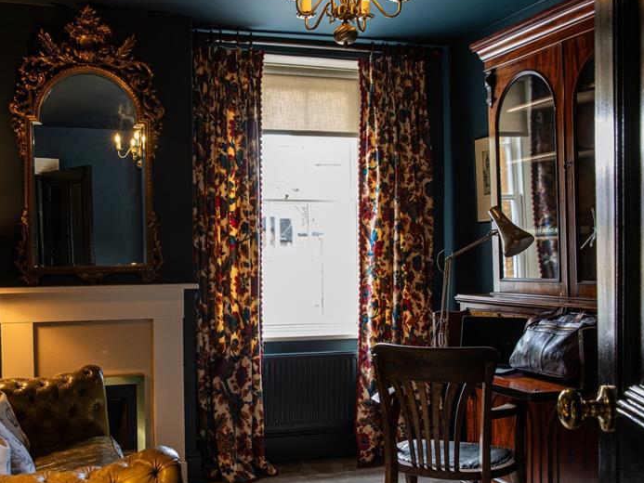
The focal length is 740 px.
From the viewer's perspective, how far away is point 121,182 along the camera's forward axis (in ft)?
13.4

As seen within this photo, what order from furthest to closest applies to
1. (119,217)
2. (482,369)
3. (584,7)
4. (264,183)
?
(264,183) → (119,217) → (584,7) → (482,369)

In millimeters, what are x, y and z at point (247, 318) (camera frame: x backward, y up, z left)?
(-4490, -471, 457)

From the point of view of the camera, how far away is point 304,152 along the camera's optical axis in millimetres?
4985

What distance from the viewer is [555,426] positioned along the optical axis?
3232mm

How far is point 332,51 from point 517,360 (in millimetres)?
2442

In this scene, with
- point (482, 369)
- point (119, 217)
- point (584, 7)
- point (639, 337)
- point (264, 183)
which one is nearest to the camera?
point (639, 337)

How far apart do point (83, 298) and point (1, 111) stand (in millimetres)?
1116

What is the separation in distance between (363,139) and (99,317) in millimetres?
2041

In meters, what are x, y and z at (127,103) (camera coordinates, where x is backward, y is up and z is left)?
(-4.12, 0.78, 1.10)

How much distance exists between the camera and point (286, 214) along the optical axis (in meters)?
4.97

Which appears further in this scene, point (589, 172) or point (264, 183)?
point (264, 183)

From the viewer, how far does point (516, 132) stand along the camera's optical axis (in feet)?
13.0

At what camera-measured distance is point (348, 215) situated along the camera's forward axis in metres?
5.11

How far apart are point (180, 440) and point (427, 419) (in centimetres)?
188

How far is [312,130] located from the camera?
4.90 m

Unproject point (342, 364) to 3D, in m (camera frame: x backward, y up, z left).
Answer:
(-4.83, -0.81, -0.13)

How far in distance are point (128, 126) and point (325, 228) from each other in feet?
5.10

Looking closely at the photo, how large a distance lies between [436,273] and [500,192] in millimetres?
1109

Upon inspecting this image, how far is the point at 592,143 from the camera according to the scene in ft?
11.2

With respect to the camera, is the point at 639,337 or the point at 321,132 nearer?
the point at 639,337

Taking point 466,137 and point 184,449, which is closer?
point 184,449

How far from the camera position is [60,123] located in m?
4.01
